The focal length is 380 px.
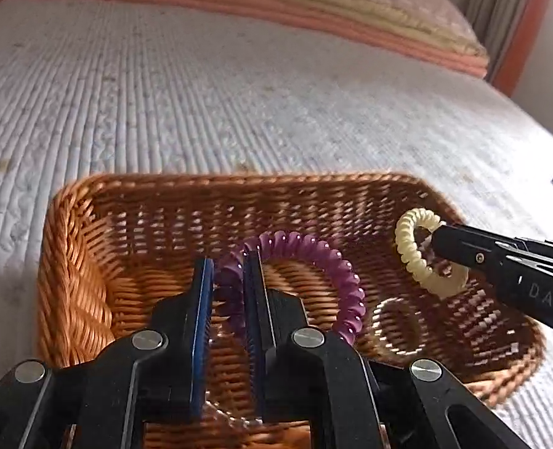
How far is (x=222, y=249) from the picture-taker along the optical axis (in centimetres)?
25.2

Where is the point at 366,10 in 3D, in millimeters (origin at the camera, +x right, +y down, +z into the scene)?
(297, -645, 1019)

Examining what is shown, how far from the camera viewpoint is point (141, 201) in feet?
0.699

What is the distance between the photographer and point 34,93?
356 mm

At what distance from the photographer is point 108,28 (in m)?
0.574

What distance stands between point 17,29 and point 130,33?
0.217 m

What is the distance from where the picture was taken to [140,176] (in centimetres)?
21.2

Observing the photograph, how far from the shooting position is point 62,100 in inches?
14.27

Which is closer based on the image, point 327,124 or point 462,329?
point 462,329

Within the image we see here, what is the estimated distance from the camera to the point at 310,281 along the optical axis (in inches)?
10.23

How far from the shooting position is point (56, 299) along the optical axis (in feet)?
0.459

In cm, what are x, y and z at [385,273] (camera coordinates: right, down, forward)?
(8.8, 4.0, 29.6)

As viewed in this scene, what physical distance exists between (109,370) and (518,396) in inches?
12.55

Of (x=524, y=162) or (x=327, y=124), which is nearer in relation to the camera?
(x=327, y=124)

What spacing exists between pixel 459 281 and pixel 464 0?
7.724 ft

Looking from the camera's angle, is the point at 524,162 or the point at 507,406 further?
the point at 524,162

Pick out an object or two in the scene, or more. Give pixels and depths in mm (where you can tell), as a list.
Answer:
- white quilted bed (106,111): 371 mm
- clear bracelet (398,323)
- brown wicker basket (69,258): 162 mm
- cream tie (407,252)
- purple spiral hair tie (308,255)

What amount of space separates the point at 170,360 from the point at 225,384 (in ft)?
0.409
